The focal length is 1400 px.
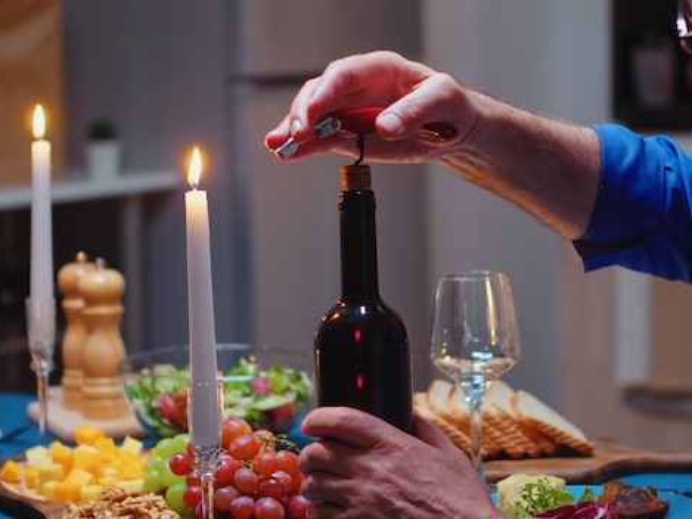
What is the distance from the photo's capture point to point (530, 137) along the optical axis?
1.55 m

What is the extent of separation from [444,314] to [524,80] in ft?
6.33

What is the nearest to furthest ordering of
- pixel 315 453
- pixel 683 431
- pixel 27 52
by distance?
1. pixel 315 453
2. pixel 683 431
3. pixel 27 52

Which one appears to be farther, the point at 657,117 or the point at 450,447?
the point at 657,117

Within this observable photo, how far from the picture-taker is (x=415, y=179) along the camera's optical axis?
3806 mm

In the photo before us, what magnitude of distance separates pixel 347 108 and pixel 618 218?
1.35 ft

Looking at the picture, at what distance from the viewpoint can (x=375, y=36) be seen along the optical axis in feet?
12.6

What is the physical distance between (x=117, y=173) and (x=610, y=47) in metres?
1.40

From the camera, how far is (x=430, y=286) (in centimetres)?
369

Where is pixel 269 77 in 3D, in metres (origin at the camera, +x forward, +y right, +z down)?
(3.78, -0.21, -0.49)

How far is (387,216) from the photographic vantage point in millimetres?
3819

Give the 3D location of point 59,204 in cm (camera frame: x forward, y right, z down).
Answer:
(406, -83, -16)

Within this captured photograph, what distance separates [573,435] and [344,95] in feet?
1.58

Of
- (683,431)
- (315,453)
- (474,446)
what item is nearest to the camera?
(315,453)

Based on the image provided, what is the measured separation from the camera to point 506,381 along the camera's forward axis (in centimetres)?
326

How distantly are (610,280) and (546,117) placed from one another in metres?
1.70

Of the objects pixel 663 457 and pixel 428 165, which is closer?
pixel 663 457

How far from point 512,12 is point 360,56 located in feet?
6.51

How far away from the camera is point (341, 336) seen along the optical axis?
115cm

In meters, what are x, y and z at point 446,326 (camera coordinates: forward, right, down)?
(1.44, 0.10, 0.07)

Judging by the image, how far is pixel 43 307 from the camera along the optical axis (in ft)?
5.46

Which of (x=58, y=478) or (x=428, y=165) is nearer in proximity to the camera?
(x=58, y=478)

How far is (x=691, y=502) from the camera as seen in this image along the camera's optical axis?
4.33 feet
